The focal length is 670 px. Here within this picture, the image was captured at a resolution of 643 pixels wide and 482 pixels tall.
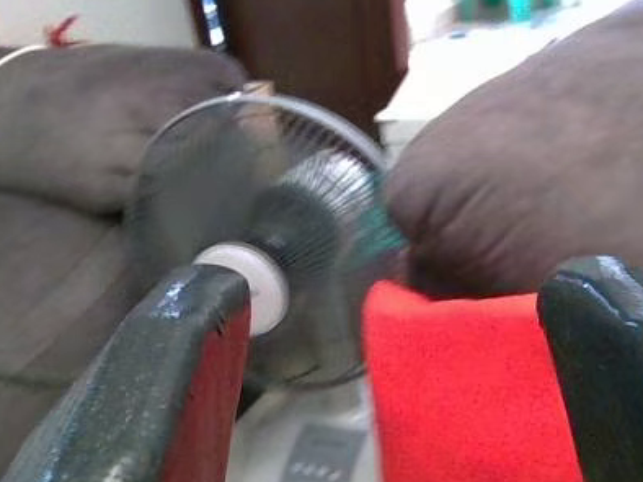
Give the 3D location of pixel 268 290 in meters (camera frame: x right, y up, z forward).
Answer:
(-0.051, -0.046, 0.637)

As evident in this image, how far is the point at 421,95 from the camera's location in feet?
4.082

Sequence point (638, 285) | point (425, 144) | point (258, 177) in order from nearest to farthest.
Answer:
1. point (638, 285)
2. point (425, 144)
3. point (258, 177)

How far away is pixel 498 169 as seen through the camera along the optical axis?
1.471ft

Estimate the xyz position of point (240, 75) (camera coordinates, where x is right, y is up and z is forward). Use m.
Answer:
(-0.108, 0.222, 0.893)

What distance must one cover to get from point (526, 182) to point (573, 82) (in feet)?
0.446

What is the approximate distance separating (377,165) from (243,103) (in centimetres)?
14.4

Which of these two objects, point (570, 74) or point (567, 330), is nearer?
point (567, 330)

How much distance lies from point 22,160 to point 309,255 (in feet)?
1.393

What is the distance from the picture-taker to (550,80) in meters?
0.527

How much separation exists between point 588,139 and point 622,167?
0.032m

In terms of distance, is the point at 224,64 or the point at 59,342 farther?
the point at 224,64

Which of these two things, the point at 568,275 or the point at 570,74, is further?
the point at 570,74

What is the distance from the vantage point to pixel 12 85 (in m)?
0.944

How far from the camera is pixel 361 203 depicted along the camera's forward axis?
2.213 feet

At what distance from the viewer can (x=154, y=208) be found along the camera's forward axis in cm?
69.7

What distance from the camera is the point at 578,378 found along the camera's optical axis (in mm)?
88

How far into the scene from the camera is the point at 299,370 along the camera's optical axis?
0.715 meters

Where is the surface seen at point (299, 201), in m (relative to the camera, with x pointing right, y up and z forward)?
(-0.023, 0.041, 0.686)

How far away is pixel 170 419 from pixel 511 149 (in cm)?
42.6

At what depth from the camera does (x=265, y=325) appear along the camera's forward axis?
65.6cm

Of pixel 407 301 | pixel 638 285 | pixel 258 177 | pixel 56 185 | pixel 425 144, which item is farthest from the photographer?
pixel 56 185
